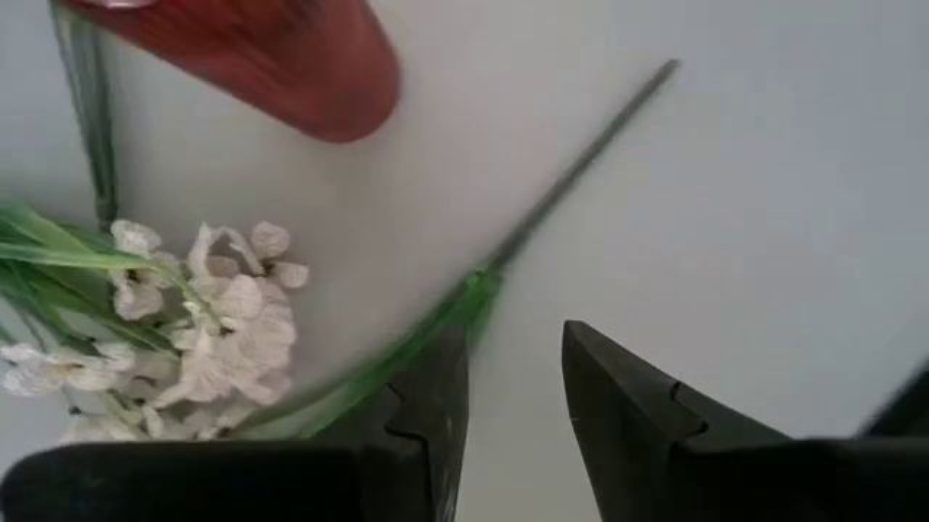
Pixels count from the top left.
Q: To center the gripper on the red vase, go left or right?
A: left
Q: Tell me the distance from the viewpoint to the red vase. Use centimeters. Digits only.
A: 11.6
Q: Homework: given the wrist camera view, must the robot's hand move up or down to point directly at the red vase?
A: up
